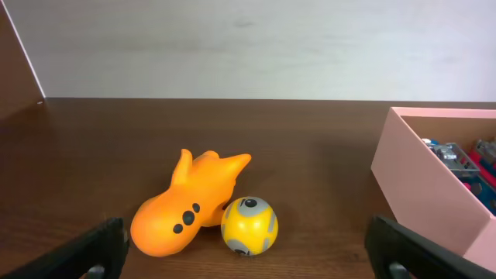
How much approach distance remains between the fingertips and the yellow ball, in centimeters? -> ~10.5 centimeters.
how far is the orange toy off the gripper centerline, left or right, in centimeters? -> Left 6.3 centimeters.
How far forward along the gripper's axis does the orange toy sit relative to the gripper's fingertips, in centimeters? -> ~12.3 centimeters.
